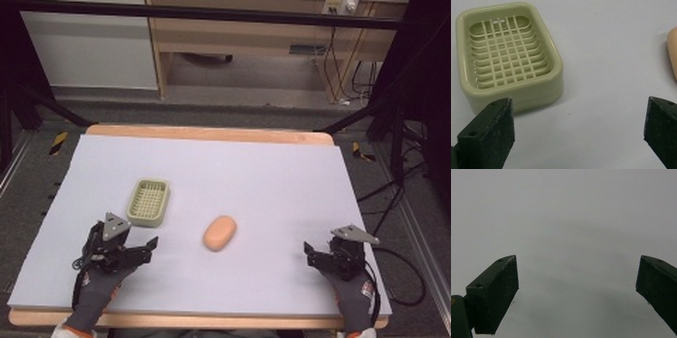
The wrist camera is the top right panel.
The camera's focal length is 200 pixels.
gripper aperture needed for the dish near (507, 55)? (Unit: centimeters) 8.4
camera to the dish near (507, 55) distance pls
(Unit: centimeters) 19.0
